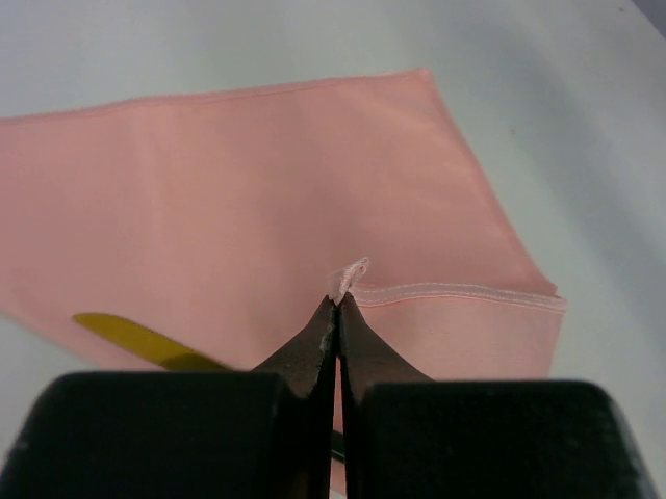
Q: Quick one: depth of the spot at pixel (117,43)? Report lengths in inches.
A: 12.7 inches
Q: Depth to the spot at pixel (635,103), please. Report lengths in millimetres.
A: 429 millimetres
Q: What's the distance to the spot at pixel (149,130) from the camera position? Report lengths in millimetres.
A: 294 millimetres
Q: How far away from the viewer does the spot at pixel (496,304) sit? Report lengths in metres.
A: 0.290 metres
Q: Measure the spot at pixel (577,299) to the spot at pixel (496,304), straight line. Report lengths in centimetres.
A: 7.2 centimetres
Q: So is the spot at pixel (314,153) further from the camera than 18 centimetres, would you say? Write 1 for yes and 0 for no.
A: 1
